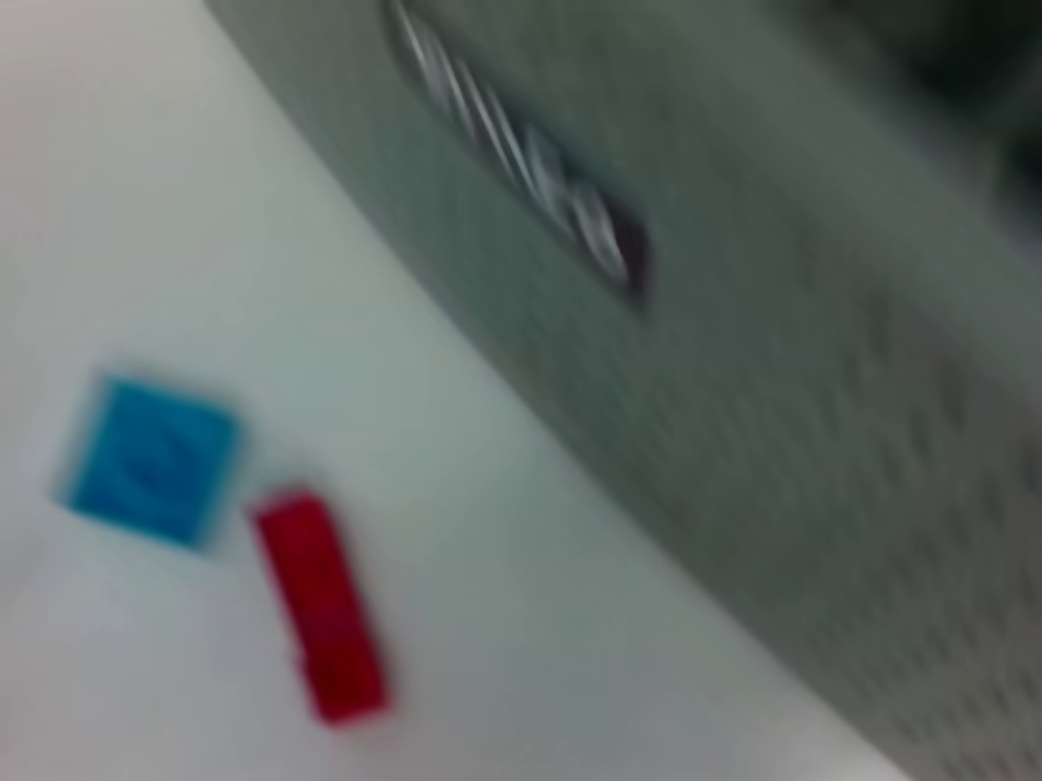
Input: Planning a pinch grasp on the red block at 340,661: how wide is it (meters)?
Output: Somewhere near 0.016m.
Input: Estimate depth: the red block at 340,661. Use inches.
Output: Estimated at 9.5in.
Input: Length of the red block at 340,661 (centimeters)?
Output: I'd put the red block at 340,661 at 4.9cm.
